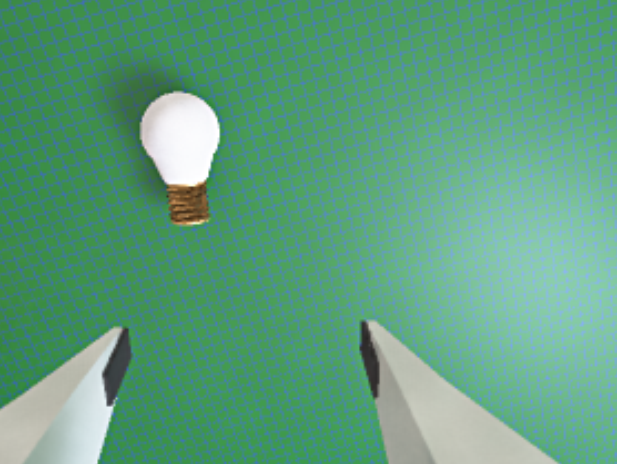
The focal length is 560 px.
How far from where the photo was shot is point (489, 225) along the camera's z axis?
0.404 metres

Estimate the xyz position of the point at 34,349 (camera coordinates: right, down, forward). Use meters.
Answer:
(-0.196, 0.084, 0.392)

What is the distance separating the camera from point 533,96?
37.8cm

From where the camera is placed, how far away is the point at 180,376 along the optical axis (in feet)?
1.355

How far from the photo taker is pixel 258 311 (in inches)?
15.90

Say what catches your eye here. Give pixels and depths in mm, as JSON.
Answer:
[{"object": "bulb", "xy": [183, 152], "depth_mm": 316}]

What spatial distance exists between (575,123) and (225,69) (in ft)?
0.780

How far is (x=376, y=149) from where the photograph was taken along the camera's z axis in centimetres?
37.6

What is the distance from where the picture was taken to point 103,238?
1.222ft

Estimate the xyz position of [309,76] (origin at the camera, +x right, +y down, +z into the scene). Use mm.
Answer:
(0, -98, 355)

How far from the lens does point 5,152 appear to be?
0.347 m

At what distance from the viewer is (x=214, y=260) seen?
0.387m
